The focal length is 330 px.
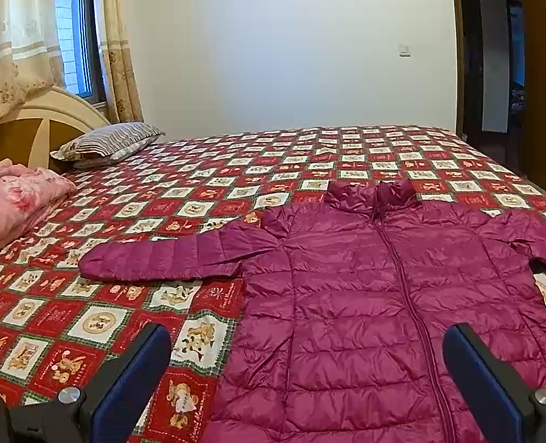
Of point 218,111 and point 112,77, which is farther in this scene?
point 218,111

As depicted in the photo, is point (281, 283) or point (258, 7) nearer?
point (281, 283)

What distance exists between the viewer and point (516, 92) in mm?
3130

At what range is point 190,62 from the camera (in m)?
2.192

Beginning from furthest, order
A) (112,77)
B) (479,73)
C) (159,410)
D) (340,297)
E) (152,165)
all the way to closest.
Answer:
(479,73) → (112,77) → (152,165) → (340,297) → (159,410)

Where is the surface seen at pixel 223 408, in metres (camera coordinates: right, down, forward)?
(-0.052, 0.179, 0.281)

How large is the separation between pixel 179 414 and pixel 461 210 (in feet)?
1.847

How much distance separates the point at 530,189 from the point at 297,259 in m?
0.670

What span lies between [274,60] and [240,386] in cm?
226.5

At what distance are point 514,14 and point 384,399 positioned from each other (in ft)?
15.005

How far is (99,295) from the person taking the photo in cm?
47.2

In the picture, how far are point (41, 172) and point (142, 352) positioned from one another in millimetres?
1163

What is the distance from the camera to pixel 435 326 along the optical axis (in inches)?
12.11

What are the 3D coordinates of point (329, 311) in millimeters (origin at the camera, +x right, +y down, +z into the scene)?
(63, 103, 364)

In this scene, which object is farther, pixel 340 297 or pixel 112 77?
pixel 112 77

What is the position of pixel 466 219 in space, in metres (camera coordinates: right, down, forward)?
(0.342, -0.006, 0.519)

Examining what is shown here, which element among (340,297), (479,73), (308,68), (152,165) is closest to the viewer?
(340,297)

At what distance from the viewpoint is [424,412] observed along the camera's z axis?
22.4cm

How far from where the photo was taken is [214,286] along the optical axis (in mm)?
478

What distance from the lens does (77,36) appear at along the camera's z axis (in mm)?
1651

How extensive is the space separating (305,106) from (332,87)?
0.785 ft

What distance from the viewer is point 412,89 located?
2.126m

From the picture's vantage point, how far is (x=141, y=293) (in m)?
0.475
